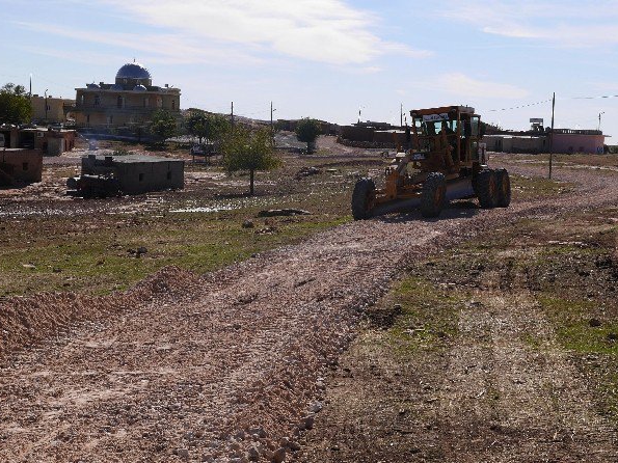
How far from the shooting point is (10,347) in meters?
15.1

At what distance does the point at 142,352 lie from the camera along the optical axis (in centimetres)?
1489

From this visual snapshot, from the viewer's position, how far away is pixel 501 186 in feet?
118

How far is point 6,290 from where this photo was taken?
2035cm

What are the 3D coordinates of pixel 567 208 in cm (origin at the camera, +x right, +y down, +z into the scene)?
(901, -81, 3479)

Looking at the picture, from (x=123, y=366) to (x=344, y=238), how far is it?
14.0 metres

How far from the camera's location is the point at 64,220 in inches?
1501

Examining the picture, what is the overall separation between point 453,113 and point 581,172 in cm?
3296

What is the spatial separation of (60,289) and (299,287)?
16.4ft

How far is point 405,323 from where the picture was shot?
55.0ft

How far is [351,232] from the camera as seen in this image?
28819 millimetres

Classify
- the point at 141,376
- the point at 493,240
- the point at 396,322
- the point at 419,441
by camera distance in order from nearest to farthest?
the point at 419,441 < the point at 141,376 < the point at 396,322 < the point at 493,240

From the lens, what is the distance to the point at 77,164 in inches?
3001

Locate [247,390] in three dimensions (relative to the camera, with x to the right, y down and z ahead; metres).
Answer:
(-0.76, 1.99, 12.44)

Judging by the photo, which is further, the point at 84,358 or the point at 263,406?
the point at 84,358

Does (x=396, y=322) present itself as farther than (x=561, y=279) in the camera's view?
No

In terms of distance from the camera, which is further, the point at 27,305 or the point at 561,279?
the point at 561,279

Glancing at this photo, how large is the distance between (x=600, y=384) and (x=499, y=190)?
2353 centimetres

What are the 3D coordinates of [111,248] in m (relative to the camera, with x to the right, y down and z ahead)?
(-5.55, 0.48, 28.02)

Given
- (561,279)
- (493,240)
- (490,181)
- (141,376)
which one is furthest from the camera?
(490,181)

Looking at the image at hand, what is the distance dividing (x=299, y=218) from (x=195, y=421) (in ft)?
80.9

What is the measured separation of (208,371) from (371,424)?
3.00m

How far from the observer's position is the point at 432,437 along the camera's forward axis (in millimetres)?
10991
